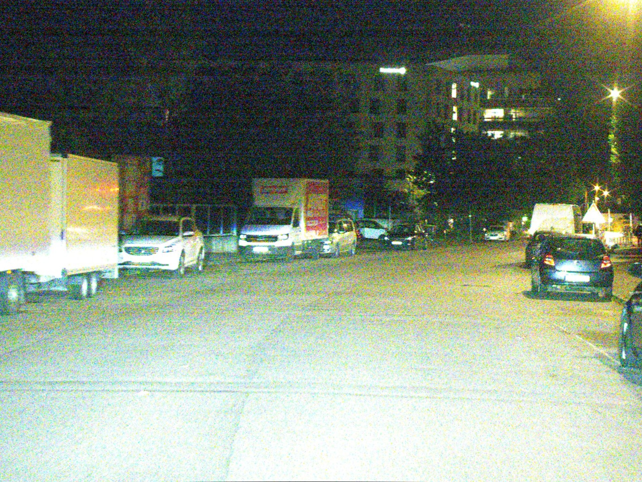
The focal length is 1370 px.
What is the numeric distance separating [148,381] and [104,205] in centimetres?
1383

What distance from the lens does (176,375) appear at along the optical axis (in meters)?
13.8

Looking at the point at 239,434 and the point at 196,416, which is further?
the point at 196,416

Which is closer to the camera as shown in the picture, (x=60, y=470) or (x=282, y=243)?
(x=60, y=470)

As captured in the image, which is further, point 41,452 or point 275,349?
point 275,349

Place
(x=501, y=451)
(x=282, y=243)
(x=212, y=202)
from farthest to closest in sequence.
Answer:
(x=212, y=202) > (x=282, y=243) > (x=501, y=451)

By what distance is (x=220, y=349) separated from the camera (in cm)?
1685

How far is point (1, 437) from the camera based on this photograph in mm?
9895

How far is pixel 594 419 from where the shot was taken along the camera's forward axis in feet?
37.7

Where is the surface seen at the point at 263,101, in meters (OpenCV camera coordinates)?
(-2.70, -6.50, 64.25)

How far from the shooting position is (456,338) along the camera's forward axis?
19.4m

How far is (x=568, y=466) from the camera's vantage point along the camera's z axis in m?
9.24

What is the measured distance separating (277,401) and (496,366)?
4.40m

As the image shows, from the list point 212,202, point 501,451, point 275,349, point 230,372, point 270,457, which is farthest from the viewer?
point 212,202

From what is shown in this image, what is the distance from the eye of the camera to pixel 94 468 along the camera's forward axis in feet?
28.2

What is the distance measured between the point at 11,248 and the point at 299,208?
31.8m

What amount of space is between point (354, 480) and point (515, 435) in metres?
2.42

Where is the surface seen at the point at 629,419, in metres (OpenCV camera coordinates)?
(2.62, 1.50, 11.72)

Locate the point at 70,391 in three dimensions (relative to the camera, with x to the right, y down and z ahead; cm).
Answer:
(-227, 135, 1243)

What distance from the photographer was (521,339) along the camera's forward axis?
64.1 ft

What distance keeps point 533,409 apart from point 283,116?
50074 millimetres

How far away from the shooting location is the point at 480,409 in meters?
12.0

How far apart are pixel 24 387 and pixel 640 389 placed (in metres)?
6.11
